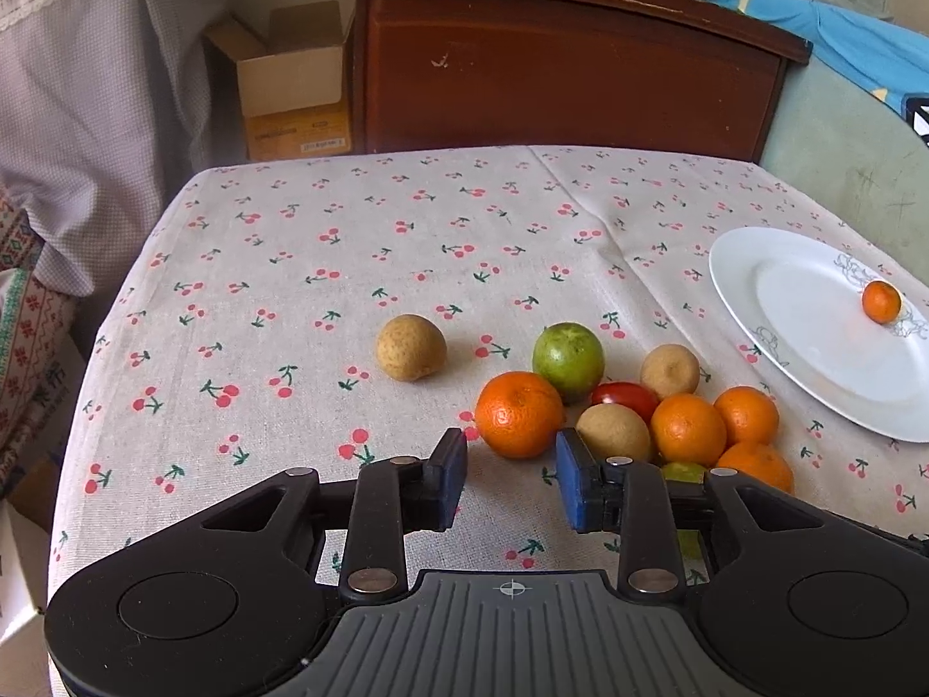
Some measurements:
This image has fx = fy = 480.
the brown fruit aperture needed - 2.8 cm
est. distance the brown fruit at column 411, row 347 to the tablecloth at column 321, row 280 - 8.7 cm
the tablecloth depth - 23.2 cm
camera range to the brown fruit - 17.8 cm
